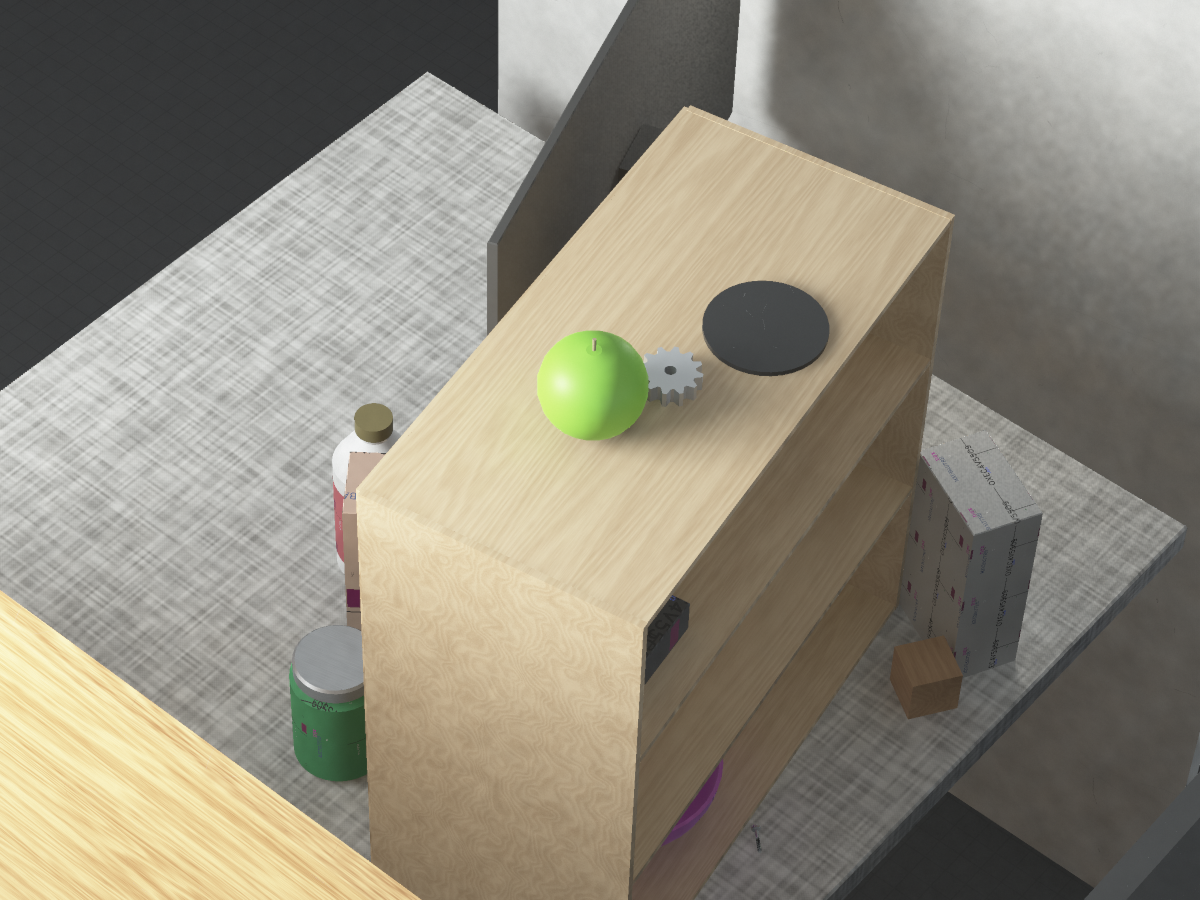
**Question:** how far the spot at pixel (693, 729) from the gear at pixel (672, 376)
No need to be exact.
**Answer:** about 0.3 meters

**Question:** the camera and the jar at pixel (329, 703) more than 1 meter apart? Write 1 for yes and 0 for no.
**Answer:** 1

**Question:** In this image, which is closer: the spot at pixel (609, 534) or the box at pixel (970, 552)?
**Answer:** the spot at pixel (609, 534)

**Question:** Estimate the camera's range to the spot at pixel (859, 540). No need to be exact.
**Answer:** about 2.6 meters

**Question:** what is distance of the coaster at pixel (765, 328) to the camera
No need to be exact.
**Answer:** about 2.3 meters

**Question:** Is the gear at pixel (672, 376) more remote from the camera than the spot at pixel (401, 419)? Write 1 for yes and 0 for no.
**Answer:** 0

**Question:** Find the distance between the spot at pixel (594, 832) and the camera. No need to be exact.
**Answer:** about 2.4 meters

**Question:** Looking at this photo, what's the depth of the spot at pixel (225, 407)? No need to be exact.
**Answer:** about 2.9 meters

